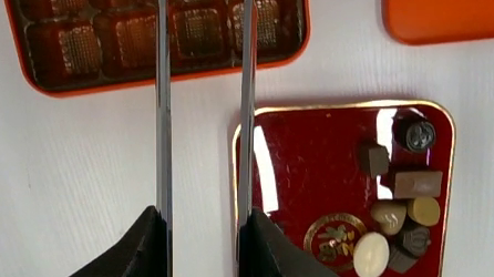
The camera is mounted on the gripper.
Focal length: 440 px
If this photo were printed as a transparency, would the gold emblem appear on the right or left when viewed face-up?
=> right
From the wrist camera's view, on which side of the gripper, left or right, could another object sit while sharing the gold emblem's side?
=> right
